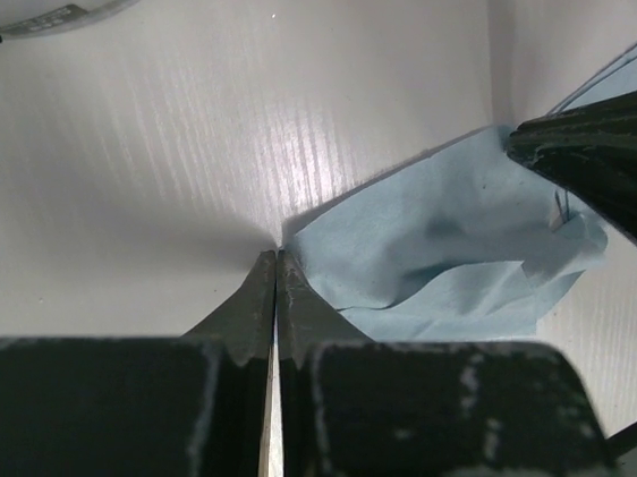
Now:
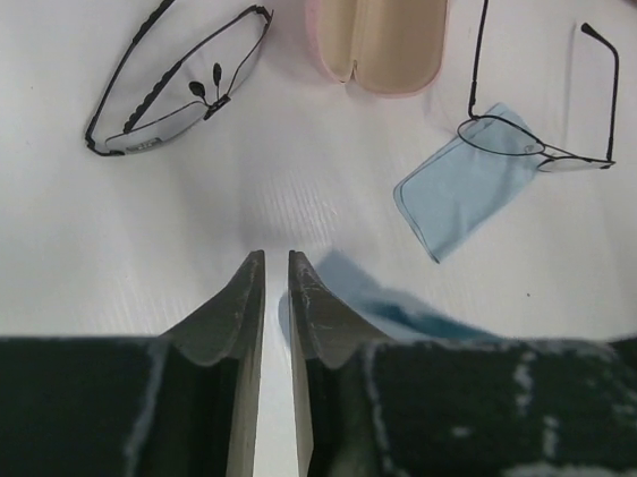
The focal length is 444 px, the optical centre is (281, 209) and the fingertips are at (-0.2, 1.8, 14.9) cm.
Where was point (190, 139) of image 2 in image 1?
[156, 10]
